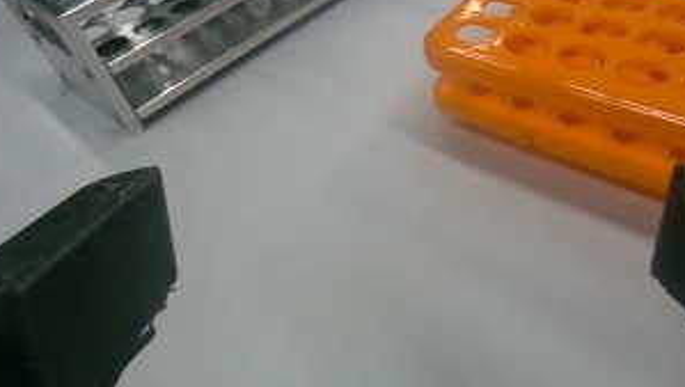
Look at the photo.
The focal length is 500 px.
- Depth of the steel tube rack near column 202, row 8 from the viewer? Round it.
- 11 inches
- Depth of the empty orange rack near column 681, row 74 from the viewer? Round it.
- 6 inches
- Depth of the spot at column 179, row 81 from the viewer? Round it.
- 11 inches
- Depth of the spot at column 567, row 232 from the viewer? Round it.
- 7 inches
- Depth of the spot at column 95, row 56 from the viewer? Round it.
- 10 inches
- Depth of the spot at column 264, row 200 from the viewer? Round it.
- 9 inches
